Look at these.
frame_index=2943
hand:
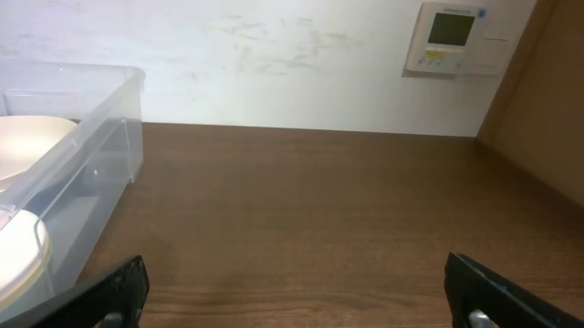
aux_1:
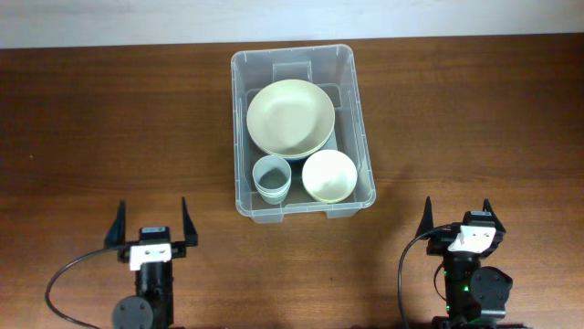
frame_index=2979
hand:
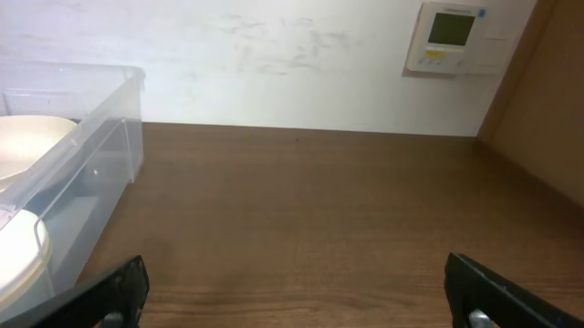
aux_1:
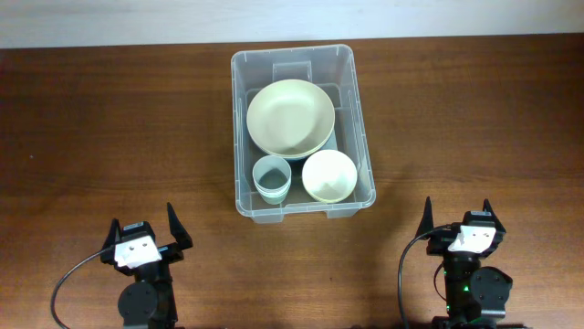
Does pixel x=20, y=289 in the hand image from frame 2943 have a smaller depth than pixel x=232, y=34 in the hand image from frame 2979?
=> Yes.
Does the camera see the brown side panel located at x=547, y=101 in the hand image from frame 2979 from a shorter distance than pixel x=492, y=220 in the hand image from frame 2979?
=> No.
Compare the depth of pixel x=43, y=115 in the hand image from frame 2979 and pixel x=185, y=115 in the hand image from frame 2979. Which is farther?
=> pixel x=185, y=115 in the hand image from frame 2979
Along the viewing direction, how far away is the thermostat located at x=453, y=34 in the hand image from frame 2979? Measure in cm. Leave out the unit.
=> 55.1
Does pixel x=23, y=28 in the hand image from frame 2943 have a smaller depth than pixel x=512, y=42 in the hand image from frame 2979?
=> Yes.
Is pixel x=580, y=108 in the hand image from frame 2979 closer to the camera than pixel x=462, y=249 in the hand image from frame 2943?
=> No.
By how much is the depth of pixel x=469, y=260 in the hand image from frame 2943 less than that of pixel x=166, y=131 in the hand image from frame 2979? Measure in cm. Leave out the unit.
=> 47.4
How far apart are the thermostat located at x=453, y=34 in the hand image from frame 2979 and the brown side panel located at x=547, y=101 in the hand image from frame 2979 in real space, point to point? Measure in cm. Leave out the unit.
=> 20.9
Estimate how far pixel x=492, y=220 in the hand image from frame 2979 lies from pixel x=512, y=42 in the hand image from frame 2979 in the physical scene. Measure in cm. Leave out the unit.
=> 38.6
